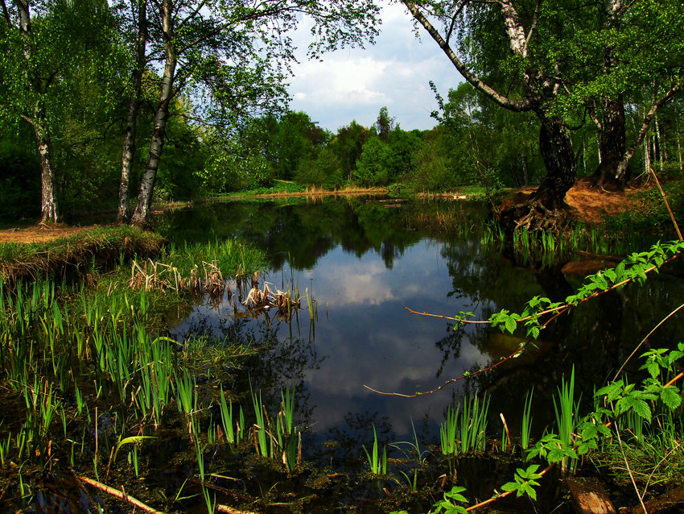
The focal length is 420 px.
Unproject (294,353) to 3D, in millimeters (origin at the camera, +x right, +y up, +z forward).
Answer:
(-815, -1636, 7062)

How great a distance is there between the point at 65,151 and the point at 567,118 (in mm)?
23987

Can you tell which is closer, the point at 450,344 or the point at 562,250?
the point at 450,344

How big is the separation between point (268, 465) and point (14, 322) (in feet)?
17.1

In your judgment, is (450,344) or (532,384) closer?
(532,384)

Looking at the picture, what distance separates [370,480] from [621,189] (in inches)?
714

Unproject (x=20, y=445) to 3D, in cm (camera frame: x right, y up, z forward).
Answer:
(-302, -176, 390)

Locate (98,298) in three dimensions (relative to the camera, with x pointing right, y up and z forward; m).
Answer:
(-4.57, -0.78, 7.79)

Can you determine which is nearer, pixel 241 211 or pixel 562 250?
pixel 562 250

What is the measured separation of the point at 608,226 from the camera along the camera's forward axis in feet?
44.8

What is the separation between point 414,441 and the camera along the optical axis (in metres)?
4.45

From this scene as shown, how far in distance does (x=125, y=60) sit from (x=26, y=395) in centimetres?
1294

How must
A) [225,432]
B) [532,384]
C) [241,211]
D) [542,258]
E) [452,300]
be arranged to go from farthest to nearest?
1. [241,211]
2. [542,258]
3. [452,300]
4. [532,384]
5. [225,432]

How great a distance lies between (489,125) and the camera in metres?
48.3

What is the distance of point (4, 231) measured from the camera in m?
14.2

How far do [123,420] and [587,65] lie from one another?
15.2 meters

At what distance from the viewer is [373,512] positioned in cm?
339

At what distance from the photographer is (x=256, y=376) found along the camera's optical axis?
6.09 meters

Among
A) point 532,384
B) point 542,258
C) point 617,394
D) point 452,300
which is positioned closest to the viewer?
point 617,394

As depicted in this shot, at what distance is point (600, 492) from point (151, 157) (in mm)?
16269

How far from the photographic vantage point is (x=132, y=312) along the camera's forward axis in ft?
24.0

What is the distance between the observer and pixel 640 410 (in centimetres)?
273

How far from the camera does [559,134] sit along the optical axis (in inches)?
535
